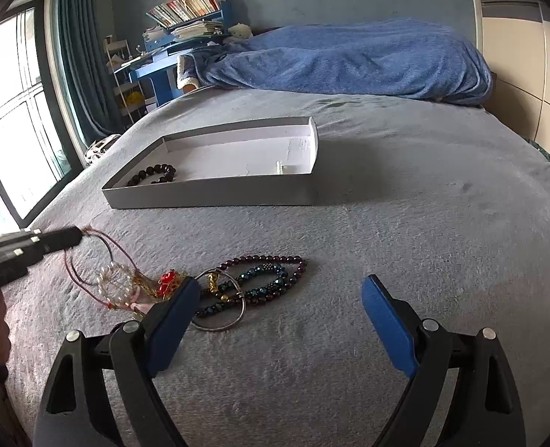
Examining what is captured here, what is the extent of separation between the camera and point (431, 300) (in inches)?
5.27

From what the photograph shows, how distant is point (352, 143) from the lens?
34.4 centimetres

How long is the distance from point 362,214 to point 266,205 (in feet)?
0.324

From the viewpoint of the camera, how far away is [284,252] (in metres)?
0.191

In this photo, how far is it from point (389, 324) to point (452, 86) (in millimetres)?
908

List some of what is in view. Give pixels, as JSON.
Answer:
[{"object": "pearl bracelet", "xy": [115, 282]}, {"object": "pink cord bracelet", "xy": [91, 269]}]

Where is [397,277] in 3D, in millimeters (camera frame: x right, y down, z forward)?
(94, 42, 155)

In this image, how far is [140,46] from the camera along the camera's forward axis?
53.05 inches

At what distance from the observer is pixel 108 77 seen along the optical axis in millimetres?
1342

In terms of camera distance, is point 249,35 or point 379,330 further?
point 249,35

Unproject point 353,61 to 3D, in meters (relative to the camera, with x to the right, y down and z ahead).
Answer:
(0.301, -0.622, 0.685)

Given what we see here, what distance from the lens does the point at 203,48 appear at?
0.891 meters

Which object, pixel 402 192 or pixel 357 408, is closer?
pixel 357 408

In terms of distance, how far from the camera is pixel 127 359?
0.052 meters

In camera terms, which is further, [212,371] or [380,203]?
[380,203]

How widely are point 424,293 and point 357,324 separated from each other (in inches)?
2.35

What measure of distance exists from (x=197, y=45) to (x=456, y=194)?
1498 mm

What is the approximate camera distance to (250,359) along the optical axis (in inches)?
4.95
